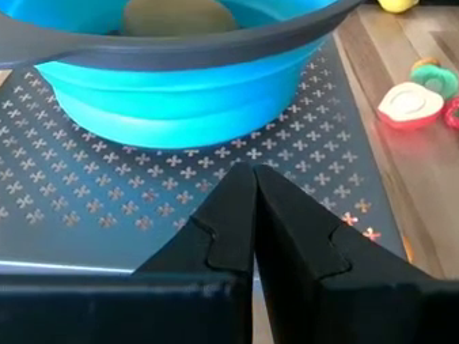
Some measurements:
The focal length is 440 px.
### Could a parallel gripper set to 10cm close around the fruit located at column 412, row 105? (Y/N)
Y

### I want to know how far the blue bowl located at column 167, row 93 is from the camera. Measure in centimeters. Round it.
about 18cm

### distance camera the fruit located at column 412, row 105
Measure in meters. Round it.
about 0.47m

